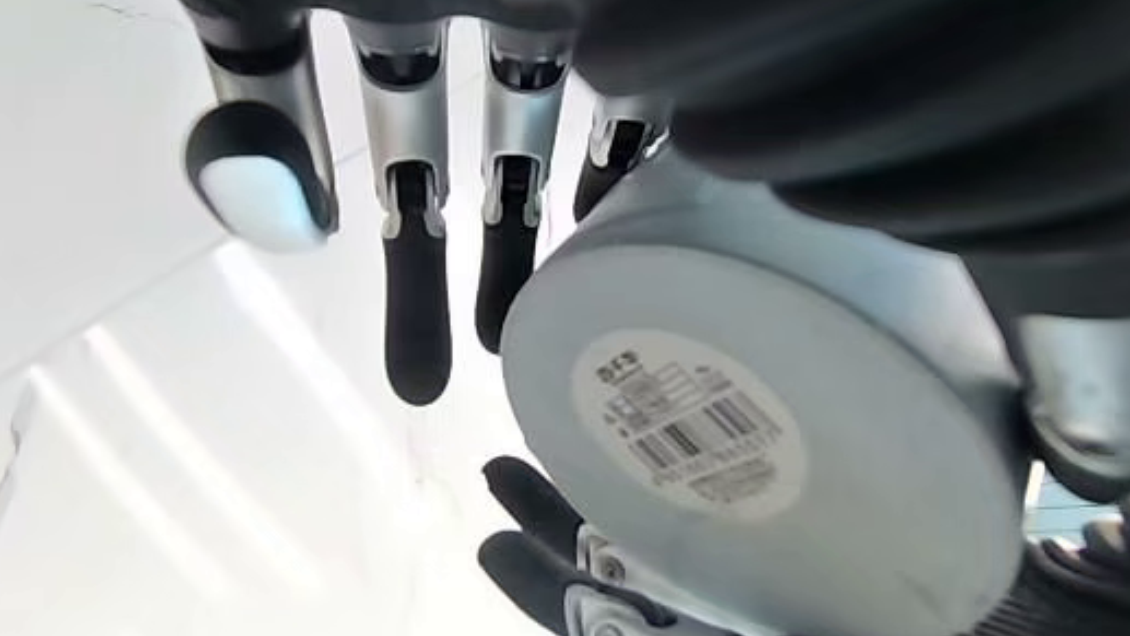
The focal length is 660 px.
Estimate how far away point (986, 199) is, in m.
0.06
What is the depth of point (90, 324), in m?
0.51
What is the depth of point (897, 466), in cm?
9.8
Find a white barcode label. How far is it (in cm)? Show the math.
Position in the image: (683, 416)
Edge pixels: (582, 361), (800, 486)
Size in pixels = √((800 − 582)² + (486 − 361)²) = 251 px
True size ≈ 4.1 cm
Depth = focal length × true size ÷ size in pixels = 660 × 4.1 ÷ 251 = 10.8 cm
